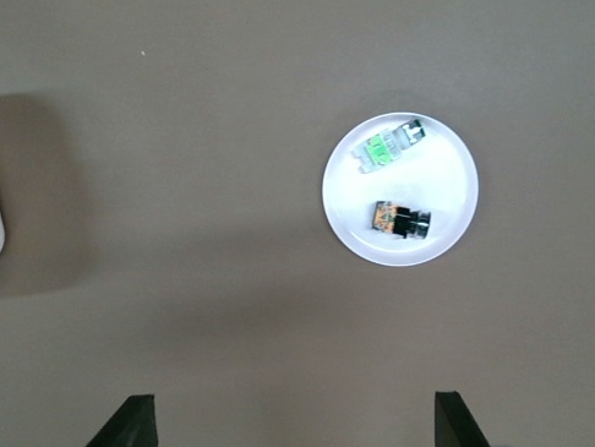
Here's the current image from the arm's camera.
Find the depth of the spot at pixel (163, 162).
23.9 inches
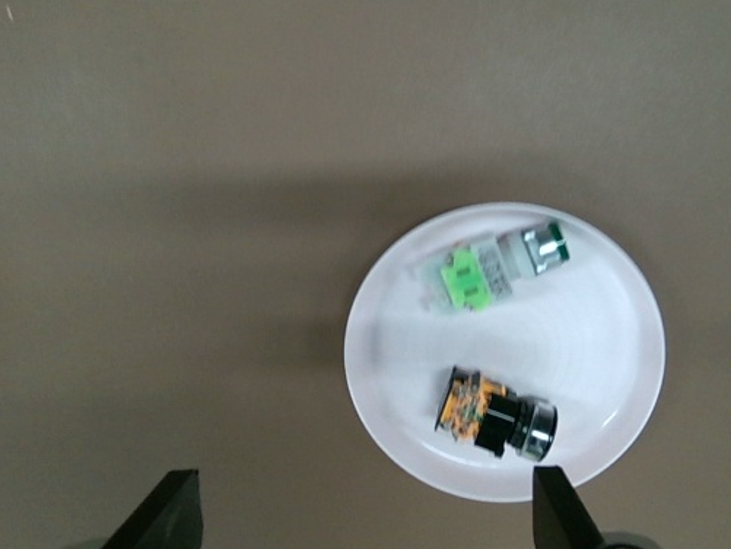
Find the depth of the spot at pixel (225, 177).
13.6 inches
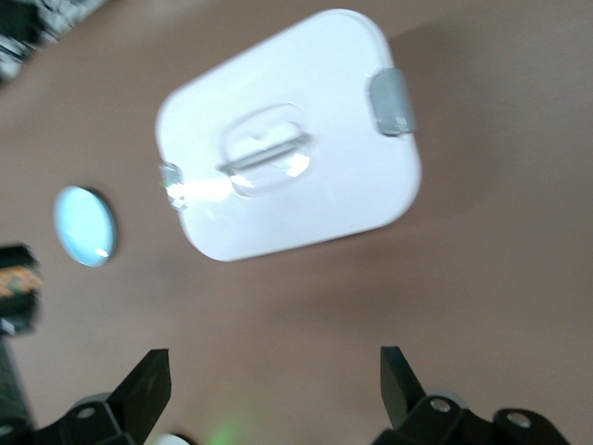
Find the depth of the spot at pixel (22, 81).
33.4 inches
